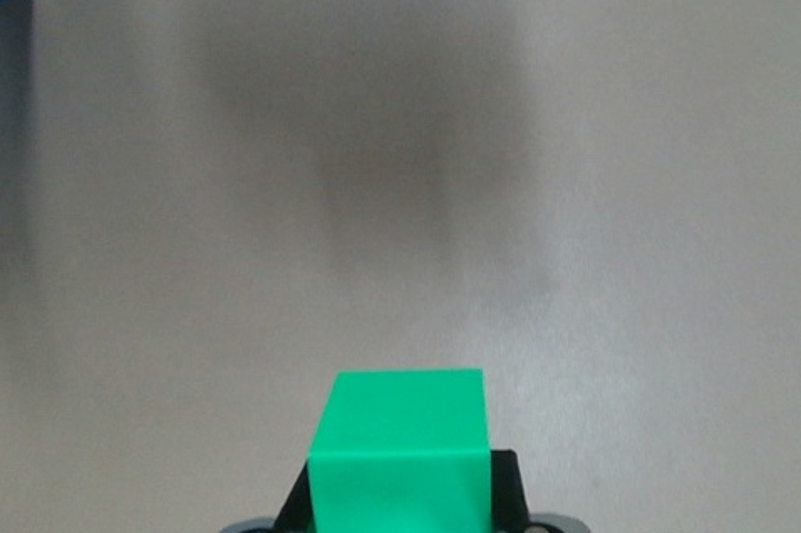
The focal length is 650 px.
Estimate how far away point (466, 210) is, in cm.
28.2
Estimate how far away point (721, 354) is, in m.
0.29
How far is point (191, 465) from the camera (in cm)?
30.0
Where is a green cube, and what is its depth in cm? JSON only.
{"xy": [401, 455], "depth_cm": 12.1}
